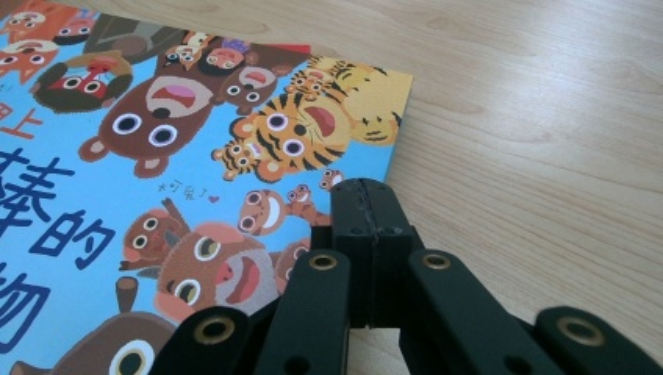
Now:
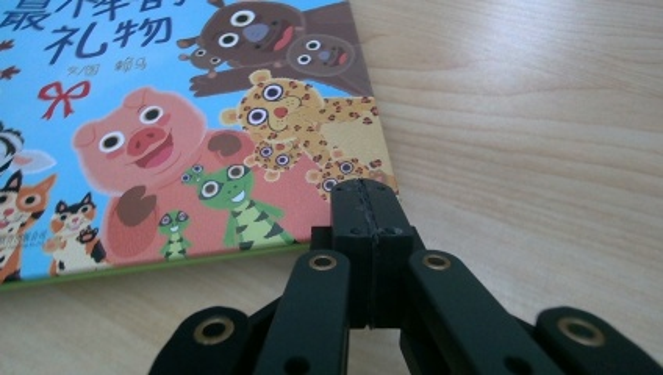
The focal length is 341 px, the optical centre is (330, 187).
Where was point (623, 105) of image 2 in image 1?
out of view
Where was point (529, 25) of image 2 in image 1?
out of view
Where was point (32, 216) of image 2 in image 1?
out of view
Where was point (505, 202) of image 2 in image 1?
out of view
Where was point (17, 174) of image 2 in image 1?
out of view
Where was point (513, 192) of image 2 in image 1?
out of view
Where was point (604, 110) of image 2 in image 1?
out of view
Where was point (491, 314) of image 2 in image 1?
on the gripper
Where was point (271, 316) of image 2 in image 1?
on the gripper
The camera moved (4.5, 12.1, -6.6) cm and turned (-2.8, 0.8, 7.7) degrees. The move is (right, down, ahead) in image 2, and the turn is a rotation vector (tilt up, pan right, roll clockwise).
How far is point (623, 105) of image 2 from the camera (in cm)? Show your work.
In image 1: out of view, so can't triangulate
Depth by eye ≈ 15.2 cm
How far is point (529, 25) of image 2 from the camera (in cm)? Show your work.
In image 1: out of view, so can't triangulate
Depth by eye ≈ 18.0 cm
